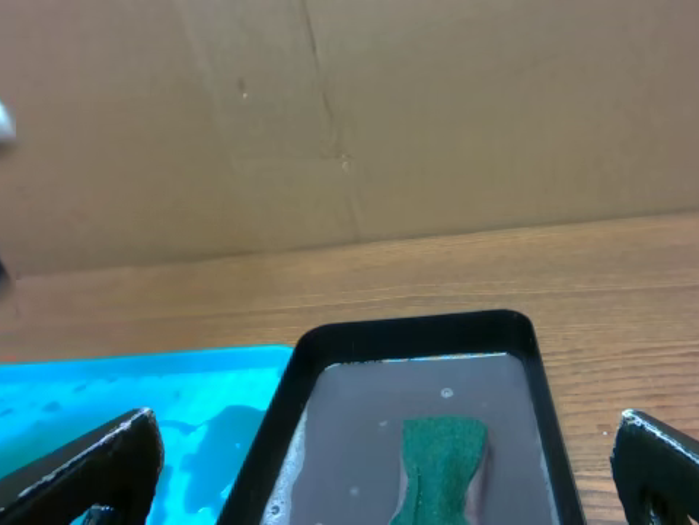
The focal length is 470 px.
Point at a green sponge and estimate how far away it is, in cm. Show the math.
Pixel: (441, 439)
Endpoints: (402, 467), (479, 477)
Apparent size = √((479 − 402)² + (477 − 467)²) = 78 px
Real size ≈ 4.4 cm
Distance from the camera = focal length × real size / apparent size = 470 × 4.4 / 78 = 26.5 cm
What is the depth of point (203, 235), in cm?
68.4
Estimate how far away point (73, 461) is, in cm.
7.0
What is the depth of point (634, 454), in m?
0.088
